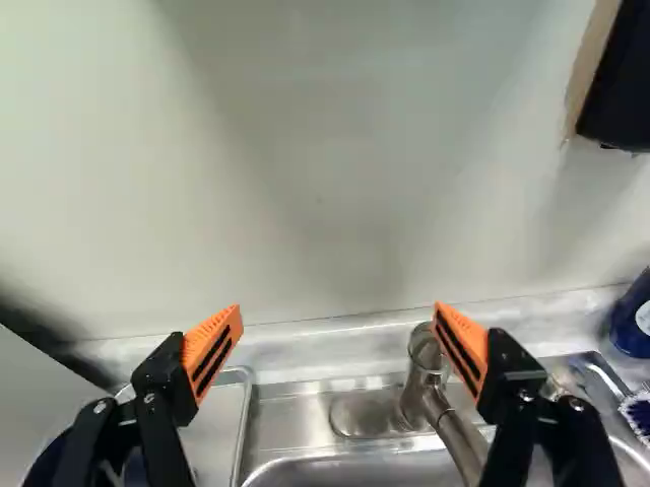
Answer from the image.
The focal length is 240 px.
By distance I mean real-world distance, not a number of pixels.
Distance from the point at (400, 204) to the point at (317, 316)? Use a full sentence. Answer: Measured point to point, the point at (317, 316) and the point at (400, 204) are 21.7 centimetres apart.
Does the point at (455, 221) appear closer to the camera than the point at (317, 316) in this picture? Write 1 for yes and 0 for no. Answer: 1
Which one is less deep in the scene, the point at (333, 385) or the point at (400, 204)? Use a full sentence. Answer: Depth-wise, of the point at (333, 385) and the point at (400, 204), the nearer is the point at (400, 204).
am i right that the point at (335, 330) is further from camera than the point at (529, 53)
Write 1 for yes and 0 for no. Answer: 1
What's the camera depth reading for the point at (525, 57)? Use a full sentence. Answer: The scene depth at the point at (525, 57) is 18.8 centimetres.
